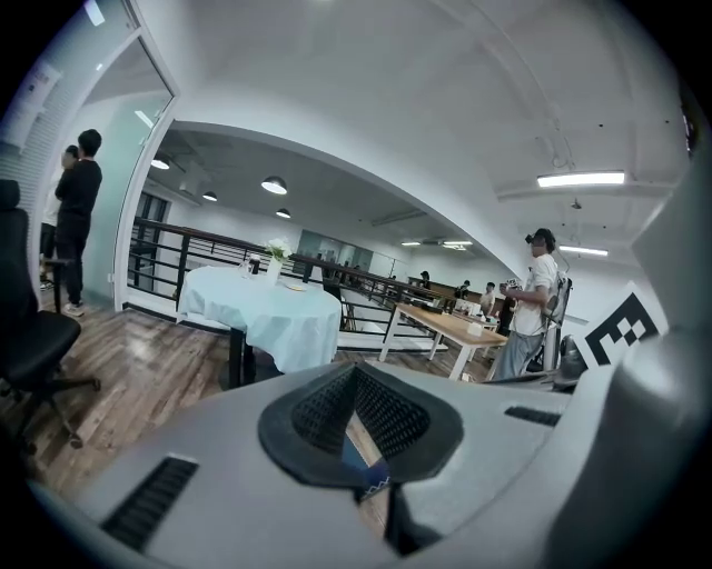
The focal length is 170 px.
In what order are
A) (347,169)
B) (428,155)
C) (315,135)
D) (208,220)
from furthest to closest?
(208,220), (428,155), (347,169), (315,135)

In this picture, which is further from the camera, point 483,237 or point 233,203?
point 233,203

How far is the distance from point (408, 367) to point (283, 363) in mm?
1810

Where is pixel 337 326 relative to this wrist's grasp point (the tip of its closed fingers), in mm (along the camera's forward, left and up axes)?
(863, 102, -210)

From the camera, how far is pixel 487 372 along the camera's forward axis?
6.960ft

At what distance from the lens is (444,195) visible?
2273 mm

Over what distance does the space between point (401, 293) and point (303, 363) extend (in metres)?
1.809

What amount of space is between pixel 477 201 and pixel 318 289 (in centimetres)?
345.2

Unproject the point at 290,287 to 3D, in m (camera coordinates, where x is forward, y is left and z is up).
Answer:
(1.146, 0.444, -0.037)

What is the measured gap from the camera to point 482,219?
2783 mm

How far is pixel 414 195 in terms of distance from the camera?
203.4 cm

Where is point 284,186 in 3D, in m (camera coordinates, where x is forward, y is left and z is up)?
(2.814, 1.322, 1.840)

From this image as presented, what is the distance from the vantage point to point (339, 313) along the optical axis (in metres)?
0.982

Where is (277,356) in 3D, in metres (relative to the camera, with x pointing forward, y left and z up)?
(0.646, 0.324, -0.318)

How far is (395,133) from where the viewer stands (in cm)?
184.2

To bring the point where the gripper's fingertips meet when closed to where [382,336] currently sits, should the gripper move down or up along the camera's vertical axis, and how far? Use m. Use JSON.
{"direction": "down", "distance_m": 0.786}

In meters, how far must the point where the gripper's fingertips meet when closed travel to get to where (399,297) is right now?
2.292

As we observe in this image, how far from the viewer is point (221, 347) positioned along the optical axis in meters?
1.258

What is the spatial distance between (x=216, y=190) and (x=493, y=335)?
297.96 inches

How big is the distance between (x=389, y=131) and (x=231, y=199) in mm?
5410

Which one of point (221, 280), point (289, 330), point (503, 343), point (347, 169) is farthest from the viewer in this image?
point (347, 169)

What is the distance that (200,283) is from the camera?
2.064ft

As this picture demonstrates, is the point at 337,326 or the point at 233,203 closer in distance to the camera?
the point at 337,326

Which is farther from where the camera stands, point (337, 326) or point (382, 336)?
point (382, 336)

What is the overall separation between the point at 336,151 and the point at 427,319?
79.20 inches

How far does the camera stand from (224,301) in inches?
22.19

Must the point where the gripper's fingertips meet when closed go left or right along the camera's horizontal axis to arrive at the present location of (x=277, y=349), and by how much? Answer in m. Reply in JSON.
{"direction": "left", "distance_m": 0.330}
